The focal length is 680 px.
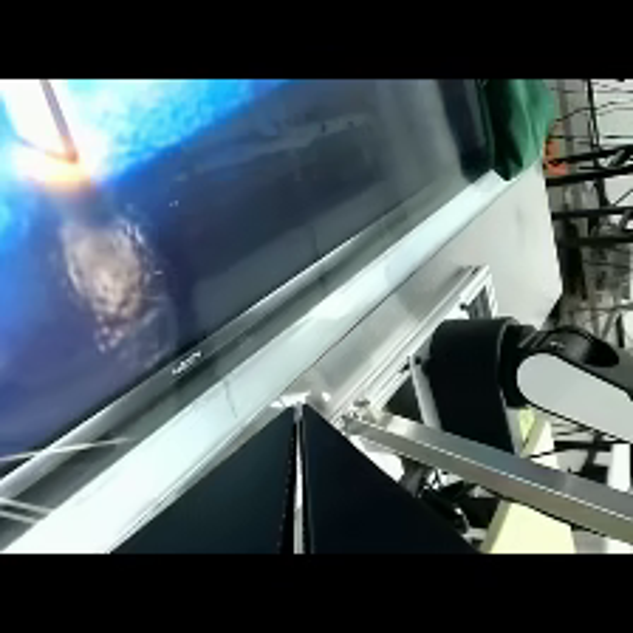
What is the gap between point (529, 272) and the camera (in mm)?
1015

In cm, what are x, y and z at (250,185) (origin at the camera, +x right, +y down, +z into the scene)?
(-3.4, -10.8, 51.5)

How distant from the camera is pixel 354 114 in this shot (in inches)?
25.06

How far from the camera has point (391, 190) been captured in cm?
69.2

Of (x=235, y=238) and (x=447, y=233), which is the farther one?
(x=447, y=233)

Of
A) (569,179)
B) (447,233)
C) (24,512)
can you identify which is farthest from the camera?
(569,179)

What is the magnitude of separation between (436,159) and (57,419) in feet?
1.806

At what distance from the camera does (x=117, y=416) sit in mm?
413

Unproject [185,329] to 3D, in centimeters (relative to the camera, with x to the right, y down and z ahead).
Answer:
(-7.4, 0.1, 45.9)

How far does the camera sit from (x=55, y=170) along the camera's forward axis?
0.381 m

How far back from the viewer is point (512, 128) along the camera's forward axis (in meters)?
0.842

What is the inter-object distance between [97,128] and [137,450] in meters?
0.194

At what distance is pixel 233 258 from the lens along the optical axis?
0.499 metres

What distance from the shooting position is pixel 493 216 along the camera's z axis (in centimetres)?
89.7

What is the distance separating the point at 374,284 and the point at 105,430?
0.315 metres

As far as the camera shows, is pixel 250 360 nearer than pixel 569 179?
Yes

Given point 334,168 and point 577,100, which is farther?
point 577,100

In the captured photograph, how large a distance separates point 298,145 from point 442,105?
0.990ft

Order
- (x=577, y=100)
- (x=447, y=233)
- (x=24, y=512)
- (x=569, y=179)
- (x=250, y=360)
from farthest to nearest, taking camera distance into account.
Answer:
1. (x=577, y=100)
2. (x=569, y=179)
3. (x=447, y=233)
4. (x=250, y=360)
5. (x=24, y=512)

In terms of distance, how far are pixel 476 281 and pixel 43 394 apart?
563mm

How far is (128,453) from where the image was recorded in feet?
1.323

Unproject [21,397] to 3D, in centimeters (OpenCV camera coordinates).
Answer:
(-14.7, 3.7, 36.3)
